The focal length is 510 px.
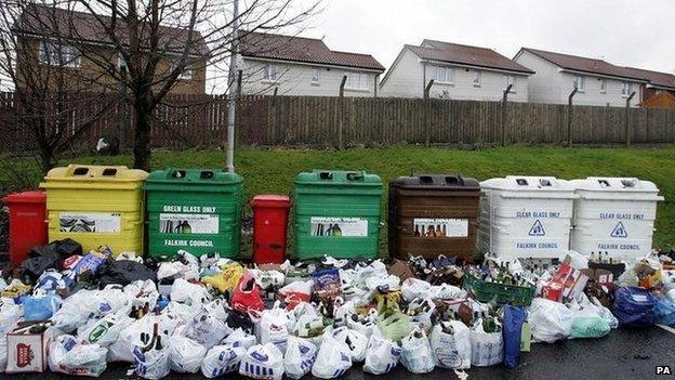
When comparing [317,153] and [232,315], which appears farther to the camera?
[317,153]

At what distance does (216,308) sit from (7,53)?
5.54 meters

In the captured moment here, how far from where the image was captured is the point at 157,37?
20.2 feet

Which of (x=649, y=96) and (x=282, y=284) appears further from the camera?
(x=649, y=96)

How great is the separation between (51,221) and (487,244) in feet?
16.8

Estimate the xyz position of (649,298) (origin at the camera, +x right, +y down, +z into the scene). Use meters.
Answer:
(2.91, 1.01, 4.76)

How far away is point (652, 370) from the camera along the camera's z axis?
12.8ft

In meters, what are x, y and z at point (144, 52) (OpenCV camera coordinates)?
(-2.35, -1.67, 6.21)

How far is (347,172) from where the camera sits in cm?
606

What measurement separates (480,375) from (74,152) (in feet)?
33.3

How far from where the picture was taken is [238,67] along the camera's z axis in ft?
24.2

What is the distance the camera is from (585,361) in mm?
4023

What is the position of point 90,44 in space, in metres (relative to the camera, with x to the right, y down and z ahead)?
(-3.03, -1.78, 6.25)

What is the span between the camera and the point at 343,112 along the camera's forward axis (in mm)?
13477

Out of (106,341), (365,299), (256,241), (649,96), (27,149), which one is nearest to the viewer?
(106,341)

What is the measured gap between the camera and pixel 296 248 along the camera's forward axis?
5910mm

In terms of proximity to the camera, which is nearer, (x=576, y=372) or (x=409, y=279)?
(x=576, y=372)

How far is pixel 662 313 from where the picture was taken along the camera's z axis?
4816 mm

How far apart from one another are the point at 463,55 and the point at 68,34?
2929cm

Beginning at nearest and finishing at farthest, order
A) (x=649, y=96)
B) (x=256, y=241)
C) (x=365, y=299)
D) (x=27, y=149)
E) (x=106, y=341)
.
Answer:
(x=106, y=341)
(x=365, y=299)
(x=256, y=241)
(x=27, y=149)
(x=649, y=96)

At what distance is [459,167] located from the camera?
37.0 feet

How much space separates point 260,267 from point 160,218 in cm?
129

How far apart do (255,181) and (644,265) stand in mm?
6626
